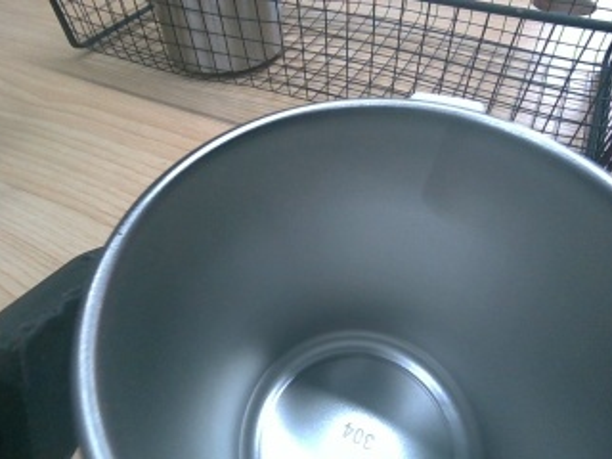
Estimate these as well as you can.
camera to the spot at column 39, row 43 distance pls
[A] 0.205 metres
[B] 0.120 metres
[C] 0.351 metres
C
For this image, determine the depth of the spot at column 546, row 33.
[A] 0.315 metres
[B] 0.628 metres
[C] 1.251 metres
A
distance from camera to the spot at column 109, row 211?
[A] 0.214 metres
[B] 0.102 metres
A
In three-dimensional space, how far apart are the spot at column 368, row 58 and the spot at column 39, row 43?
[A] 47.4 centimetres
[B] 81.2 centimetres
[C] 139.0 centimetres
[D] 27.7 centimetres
D
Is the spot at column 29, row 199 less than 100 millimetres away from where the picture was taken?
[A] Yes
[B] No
B
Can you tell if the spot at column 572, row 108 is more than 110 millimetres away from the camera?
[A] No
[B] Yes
B
